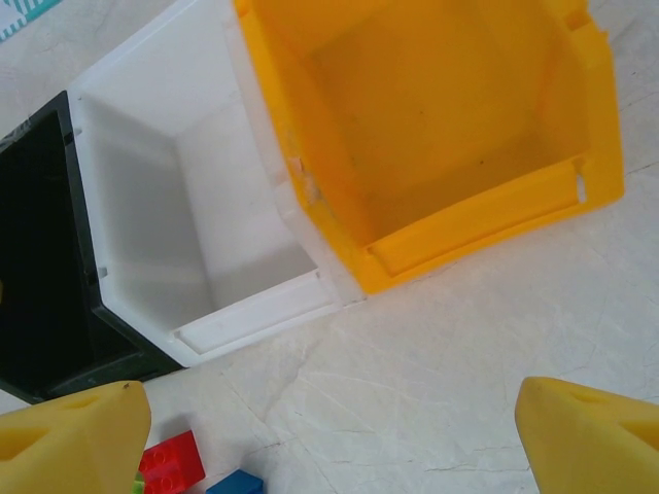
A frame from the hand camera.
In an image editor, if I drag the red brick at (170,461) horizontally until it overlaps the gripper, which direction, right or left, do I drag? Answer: Right.
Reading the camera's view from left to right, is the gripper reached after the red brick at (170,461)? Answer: Yes.
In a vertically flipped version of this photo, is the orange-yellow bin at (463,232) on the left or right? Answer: Right.
